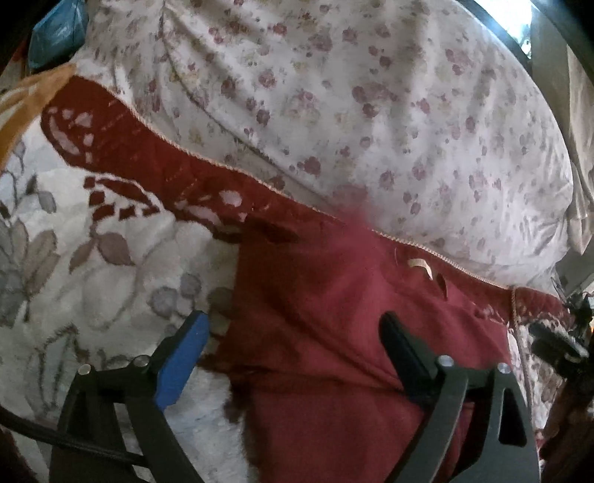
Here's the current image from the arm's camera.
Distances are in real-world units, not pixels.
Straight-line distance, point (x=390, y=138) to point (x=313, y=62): 6 inches.
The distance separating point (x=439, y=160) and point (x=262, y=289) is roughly 13 inches.
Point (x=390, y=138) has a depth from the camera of 11 inches.
